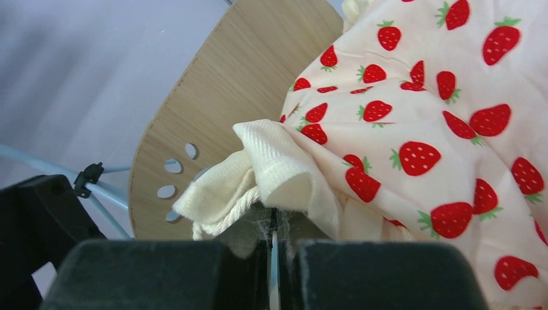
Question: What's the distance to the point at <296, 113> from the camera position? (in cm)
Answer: Depth: 20.6 centimetres.

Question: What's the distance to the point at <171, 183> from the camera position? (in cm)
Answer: Depth: 25.8 centimetres.

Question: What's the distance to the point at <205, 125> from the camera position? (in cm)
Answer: Depth: 27.4 centimetres.

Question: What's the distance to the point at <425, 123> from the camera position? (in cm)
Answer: Depth: 13.6 centimetres.

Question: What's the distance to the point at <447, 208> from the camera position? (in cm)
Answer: Depth: 11.9 centimetres.

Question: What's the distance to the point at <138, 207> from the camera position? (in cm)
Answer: Depth: 24.2 centimetres.

